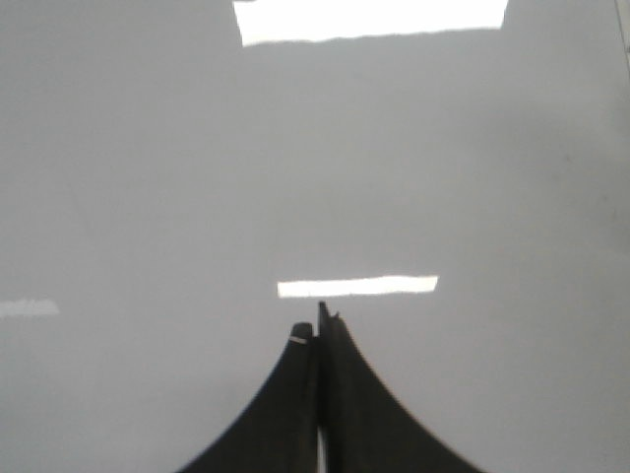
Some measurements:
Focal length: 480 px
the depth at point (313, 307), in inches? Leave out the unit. 15.3
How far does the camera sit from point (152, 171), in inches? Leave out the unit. 16.3
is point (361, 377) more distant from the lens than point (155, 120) no
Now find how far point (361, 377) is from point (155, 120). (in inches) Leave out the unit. 15.2
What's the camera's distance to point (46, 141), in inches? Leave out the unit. 16.6
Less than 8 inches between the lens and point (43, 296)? no
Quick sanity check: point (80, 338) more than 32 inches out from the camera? no
